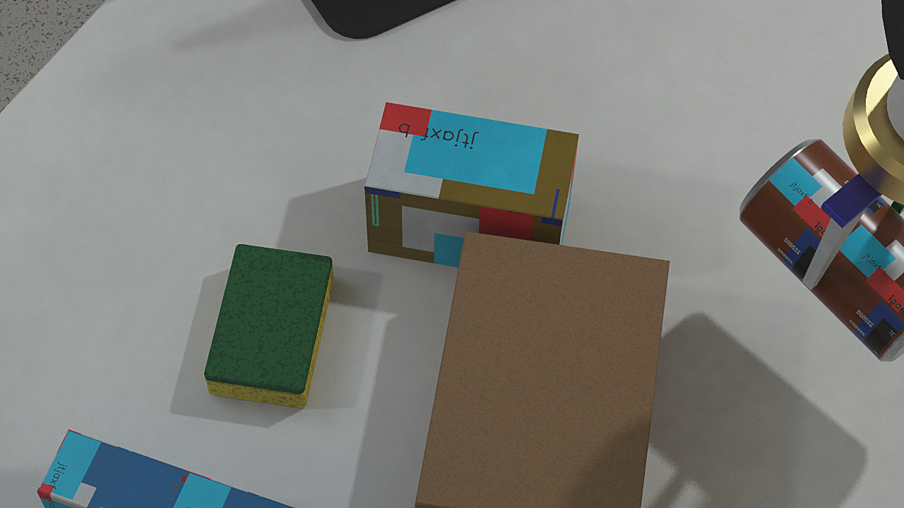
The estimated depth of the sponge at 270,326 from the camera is 1.12 m.
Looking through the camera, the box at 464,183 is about 1.11 m away.
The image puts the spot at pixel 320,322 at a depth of 1.13 m.
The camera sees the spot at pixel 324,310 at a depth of 1.14 m.
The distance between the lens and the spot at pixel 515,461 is 1.03 m.
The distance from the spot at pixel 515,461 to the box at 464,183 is 0.18 m.
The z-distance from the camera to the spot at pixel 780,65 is 1.25 m.
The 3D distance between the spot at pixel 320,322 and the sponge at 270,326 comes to 0.03 m.
